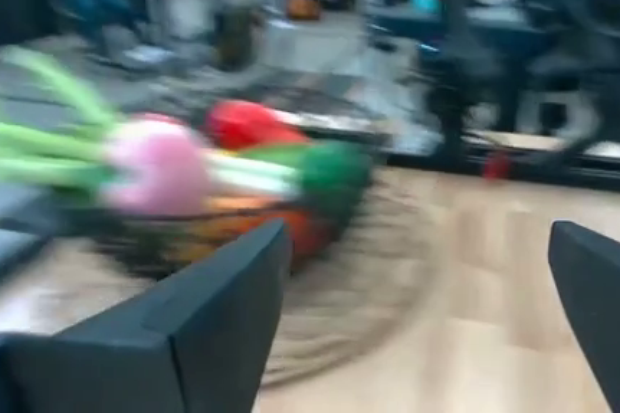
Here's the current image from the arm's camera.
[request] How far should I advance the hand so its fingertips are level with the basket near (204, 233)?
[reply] 199 mm
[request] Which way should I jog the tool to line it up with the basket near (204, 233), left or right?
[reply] left
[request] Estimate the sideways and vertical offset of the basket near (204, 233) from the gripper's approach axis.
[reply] left by 137 mm and down by 110 mm
